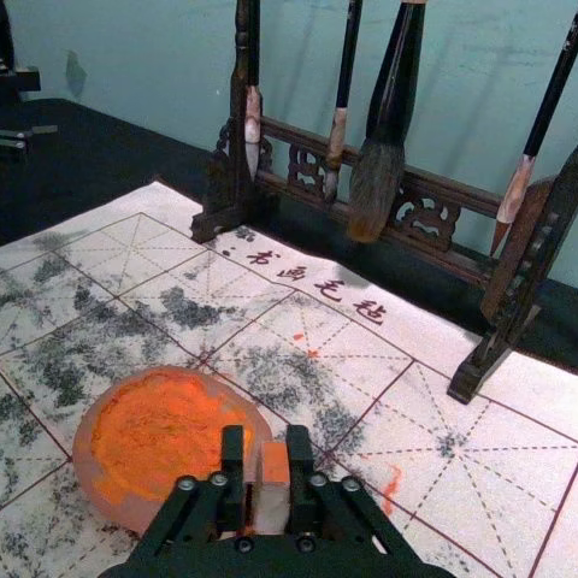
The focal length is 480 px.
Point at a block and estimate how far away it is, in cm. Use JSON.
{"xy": [272, 503], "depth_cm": 14.9}
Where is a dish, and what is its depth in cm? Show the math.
Location: (163, 441)
Endpoints: (78, 481), (248, 401)
Size in the image = √((248 − 78)² + (481 − 401)²) = 188 px
True size ≈ 8.9 cm
Distance from the camera = focal length × true size / size in the image = 480 × 8.9 / 188 = 22.7 cm
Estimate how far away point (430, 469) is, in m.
0.246
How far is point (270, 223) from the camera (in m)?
0.456
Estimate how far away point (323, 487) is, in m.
0.144
